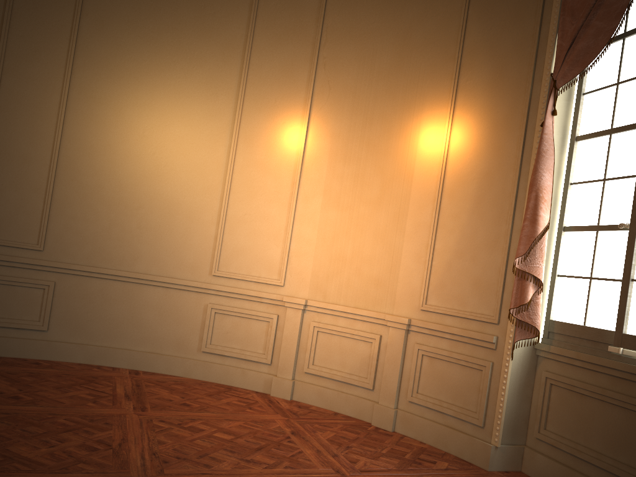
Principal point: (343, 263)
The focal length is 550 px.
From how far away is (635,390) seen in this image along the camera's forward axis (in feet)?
10.1

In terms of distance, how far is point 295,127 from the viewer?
5025mm

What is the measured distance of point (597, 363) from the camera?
3.29m

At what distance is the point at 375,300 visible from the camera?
4556 millimetres

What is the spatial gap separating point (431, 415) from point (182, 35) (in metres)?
4.07

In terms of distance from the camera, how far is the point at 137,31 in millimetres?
5121

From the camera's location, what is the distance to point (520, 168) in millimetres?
3793

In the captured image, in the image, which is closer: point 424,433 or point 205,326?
point 424,433

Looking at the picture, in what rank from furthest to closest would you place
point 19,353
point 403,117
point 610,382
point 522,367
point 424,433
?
point 19,353 > point 403,117 > point 424,433 > point 522,367 > point 610,382

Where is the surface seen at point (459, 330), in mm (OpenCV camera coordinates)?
(840, 477, 3970)

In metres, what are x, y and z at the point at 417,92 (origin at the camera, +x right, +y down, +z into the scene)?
(0.61, -1.41, 4.52)

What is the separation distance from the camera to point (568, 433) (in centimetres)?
347

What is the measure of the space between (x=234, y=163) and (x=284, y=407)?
2.27 meters

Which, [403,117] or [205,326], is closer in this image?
[403,117]

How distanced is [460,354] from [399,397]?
26.5 inches

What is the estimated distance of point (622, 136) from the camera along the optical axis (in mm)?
3422

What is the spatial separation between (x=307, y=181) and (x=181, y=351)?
197 centimetres

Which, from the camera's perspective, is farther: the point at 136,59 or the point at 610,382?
the point at 136,59

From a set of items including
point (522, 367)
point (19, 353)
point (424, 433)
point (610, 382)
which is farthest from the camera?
point (19, 353)

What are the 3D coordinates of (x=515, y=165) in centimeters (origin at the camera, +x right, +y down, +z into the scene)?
(119, -68, 381)

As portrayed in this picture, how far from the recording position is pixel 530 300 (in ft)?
11.8

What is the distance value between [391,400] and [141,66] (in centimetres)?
378

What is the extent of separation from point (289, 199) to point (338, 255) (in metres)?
0.72
